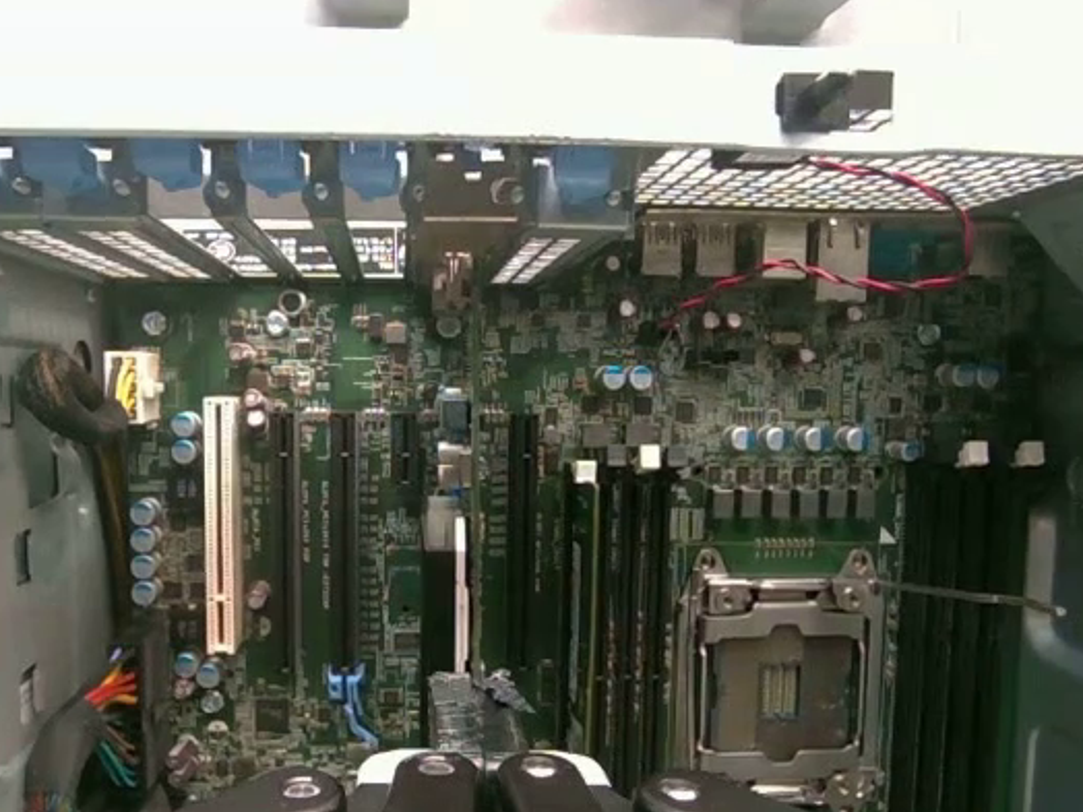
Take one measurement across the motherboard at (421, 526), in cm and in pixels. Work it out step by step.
Real size ≈ 28.0 cm
Edge pixels: (133, 516), (928, 545)
Apparent size = √((928 - 133)² + (545 - 516)²) = 796 px
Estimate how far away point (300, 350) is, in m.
0.28
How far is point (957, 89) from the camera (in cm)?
13.1
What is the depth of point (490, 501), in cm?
28.5
